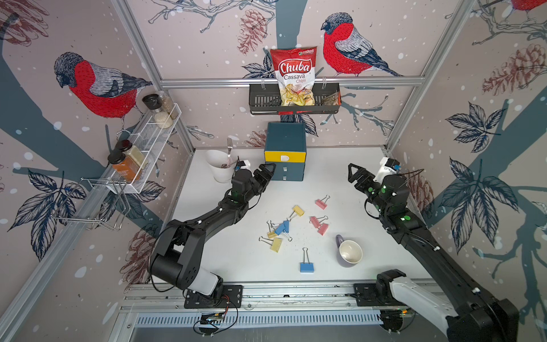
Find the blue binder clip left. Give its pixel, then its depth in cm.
(281, 227), 90.5 cm
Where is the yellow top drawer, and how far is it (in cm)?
(269, 156), 93.2 cm
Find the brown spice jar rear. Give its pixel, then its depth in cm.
(167, 104), 86.1 cm
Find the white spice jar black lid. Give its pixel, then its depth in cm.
(153, 102), 78.6 cm
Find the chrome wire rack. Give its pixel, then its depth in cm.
(120, 226), 64.5 cm
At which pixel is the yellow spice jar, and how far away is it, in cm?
(133, 152), 67.6 cm
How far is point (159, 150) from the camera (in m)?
0.786
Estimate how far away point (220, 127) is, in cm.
117.1
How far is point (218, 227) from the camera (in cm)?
56.7
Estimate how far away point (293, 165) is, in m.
0.979
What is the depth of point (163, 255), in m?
0.452
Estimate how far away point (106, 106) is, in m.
0.699
